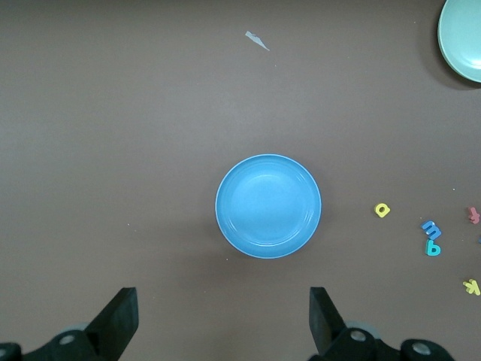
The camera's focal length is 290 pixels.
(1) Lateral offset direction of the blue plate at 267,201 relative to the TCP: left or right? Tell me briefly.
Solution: I'm going with right.
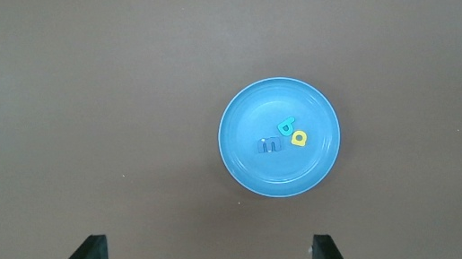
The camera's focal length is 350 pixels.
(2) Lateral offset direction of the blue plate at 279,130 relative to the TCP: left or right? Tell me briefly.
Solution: I'm going with right.
